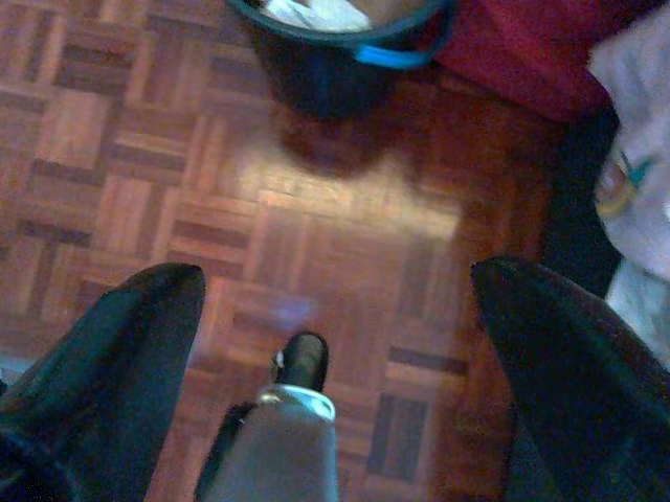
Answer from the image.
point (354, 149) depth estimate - 0.671 m
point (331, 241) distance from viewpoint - 0.668 m
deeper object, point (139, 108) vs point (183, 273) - point (139, 108)
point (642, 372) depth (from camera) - 0.061 m
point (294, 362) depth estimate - 0.583 m
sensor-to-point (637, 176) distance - 0.360 m
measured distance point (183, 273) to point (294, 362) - 0.512 m
